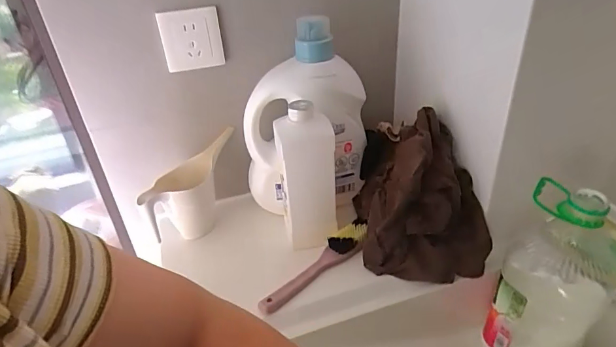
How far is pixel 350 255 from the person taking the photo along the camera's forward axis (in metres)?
0.629

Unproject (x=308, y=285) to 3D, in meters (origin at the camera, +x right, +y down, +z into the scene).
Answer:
(0.001, 0.162, 0.599)

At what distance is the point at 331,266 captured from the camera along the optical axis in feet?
2.035

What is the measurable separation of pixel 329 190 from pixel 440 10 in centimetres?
35.1

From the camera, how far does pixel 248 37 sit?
2.015 ft

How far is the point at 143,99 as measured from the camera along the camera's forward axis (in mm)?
735

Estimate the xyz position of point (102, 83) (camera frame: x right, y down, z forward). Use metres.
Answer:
(-0.366, -0.160, 0.738)

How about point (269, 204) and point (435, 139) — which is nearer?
point (435, 139)

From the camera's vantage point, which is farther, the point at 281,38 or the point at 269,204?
the point at 269,204

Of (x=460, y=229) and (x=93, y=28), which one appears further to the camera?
(x=93, y=28)

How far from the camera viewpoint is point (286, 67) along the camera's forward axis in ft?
2.008

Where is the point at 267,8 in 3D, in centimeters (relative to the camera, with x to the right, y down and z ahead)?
(-5.2, -21.1, 53.2)

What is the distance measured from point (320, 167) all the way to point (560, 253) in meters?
0.316

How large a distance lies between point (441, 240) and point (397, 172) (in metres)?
0.117

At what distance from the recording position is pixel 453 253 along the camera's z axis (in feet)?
1.972

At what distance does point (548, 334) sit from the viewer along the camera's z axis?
51.0 centimetres

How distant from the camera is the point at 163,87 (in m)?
0.704

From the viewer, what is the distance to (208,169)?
2.167 feet

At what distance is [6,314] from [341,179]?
0.538 m

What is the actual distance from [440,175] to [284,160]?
9.03 inches

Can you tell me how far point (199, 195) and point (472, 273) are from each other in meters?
0.433
